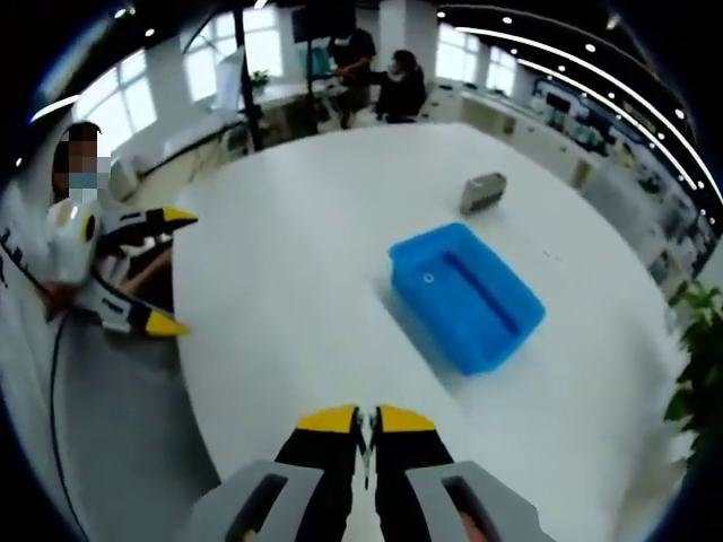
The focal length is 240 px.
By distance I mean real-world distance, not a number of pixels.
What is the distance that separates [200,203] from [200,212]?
0.043 m

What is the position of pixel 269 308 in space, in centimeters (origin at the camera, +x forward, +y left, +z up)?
(27.7, 11.6, -2.5)

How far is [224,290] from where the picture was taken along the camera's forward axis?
291mm

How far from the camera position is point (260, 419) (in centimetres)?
20.1

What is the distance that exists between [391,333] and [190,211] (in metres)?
0.493

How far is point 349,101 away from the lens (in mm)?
1801

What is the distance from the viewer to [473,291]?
0.971 feet

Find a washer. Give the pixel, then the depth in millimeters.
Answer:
[484, 194], 366 millimeters

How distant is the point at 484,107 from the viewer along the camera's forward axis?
83.92 inches

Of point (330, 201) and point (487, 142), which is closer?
point (330, 201)

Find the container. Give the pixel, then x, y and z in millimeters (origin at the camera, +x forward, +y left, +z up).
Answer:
(462, 294), at (294, -128, -8)

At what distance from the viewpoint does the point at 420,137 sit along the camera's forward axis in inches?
25.81

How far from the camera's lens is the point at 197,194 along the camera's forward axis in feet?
1.480

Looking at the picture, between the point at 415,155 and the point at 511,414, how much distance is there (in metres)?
0.606

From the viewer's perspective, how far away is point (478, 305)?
0.284 metres

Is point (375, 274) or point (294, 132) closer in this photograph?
point (375, 274)

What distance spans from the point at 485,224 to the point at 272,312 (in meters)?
0.382

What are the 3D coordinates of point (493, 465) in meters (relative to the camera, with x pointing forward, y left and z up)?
(0.173, -0.136, -0.188)

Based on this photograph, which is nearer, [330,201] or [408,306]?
[408,306]
